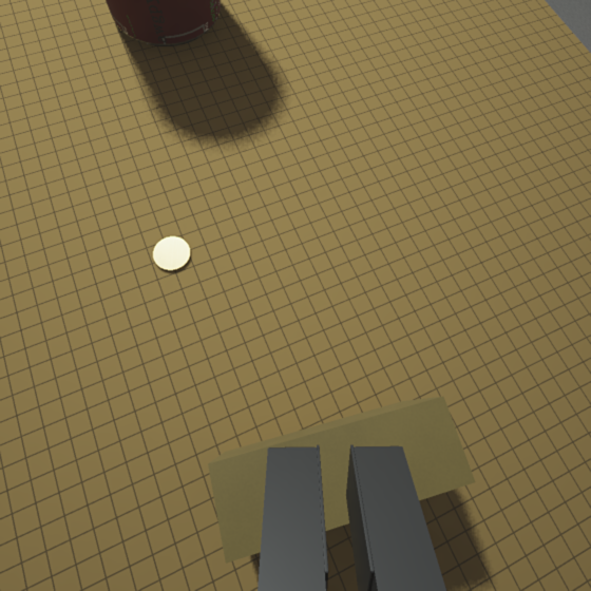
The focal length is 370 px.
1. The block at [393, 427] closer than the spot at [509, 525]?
Yes.
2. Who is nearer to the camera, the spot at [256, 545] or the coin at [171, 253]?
The spot at [256, 545].
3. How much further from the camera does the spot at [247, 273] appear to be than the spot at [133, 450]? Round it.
3 centimetres.
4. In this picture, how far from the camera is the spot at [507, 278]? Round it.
21 centimetres.
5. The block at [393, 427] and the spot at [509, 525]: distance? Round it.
9 centimetres.
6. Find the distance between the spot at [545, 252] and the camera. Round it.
22 centimetres.
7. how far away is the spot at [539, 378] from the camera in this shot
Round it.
19 centimetres.
